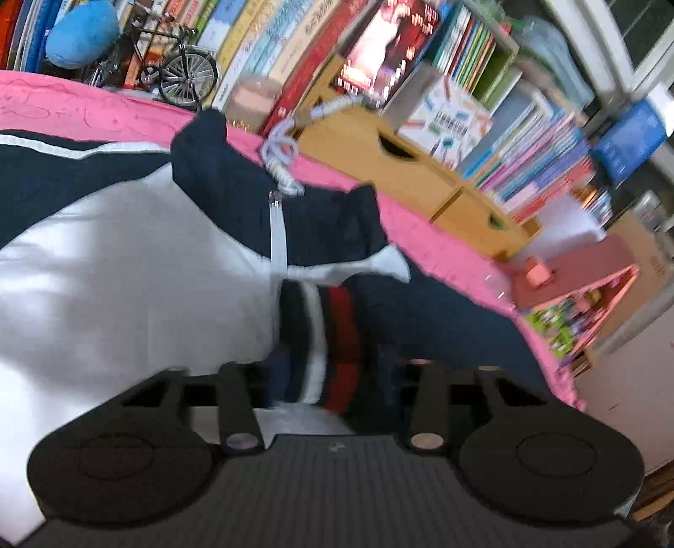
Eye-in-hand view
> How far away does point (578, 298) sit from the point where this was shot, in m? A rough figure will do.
Estimated at 0.41 metres.
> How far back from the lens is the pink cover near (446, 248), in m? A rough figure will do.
0.42 metres or so.
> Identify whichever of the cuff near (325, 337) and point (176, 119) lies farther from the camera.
Point (176, 119), it's more distant.
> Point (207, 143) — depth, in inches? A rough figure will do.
Approximately 8 inches.
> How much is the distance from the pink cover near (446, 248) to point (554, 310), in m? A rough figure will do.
Close to 0.23 metres.
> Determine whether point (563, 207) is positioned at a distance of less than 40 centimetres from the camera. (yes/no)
no
